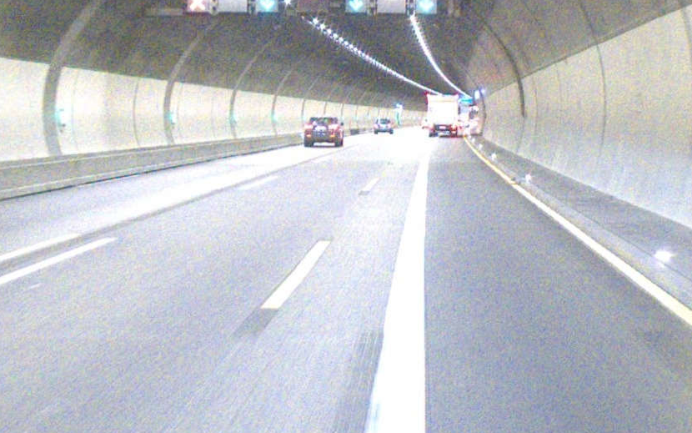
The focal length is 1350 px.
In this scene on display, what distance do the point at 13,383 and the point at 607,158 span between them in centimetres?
2142

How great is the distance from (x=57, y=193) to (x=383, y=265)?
13172 mm

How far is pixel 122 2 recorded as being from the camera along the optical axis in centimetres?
4893

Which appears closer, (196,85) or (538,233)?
(538,233)

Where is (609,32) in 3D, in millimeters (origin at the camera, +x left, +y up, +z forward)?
(-5296, 3526, 26639)

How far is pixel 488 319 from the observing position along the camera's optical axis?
1038 centimetres

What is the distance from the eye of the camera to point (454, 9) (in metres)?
51.3

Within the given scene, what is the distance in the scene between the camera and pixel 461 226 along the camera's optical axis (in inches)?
763

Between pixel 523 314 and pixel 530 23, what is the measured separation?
30.8m

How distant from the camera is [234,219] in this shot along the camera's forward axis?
20.0 metres

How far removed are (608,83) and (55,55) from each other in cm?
2323

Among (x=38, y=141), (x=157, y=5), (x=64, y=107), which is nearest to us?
(x=38, y=141)

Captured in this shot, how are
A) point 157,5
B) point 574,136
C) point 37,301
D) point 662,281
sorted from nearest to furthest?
point 37,301
point 662,281
point 574,136
point 157,5

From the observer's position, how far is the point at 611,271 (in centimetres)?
1373

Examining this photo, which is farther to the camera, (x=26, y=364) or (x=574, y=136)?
(x=574, y=136)

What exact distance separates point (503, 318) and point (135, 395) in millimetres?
3780

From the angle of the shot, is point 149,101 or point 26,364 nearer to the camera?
point 26,364

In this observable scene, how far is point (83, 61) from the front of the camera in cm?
4943

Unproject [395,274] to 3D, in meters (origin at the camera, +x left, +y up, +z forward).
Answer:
(-0.49, -0.54, 13.26)

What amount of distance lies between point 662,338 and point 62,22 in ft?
122

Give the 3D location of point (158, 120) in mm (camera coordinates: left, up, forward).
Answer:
(8831, 4364, 64429)

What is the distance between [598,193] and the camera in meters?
26.4

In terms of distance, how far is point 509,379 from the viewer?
26.1 feet
